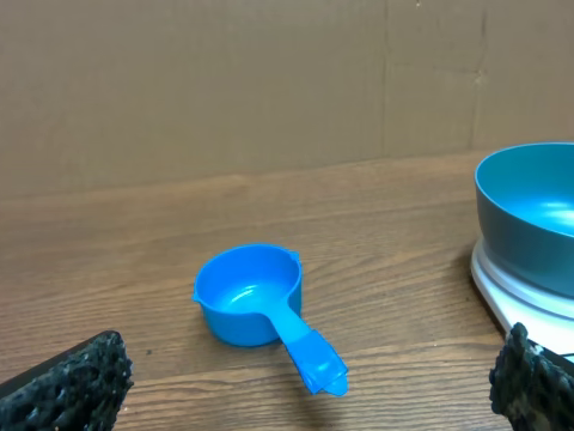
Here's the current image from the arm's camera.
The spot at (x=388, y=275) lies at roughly 368 millimeters from the camera.
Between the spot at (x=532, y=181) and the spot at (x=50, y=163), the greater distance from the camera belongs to the spot at (x=50, y=163).
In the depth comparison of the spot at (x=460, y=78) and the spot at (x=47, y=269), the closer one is the spot at (x=47, y=269).
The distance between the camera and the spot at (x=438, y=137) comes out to 599 millimeters.
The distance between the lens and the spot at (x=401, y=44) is 535 millimeters.
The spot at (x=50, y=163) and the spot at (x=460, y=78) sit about 623 millimeters from each other.
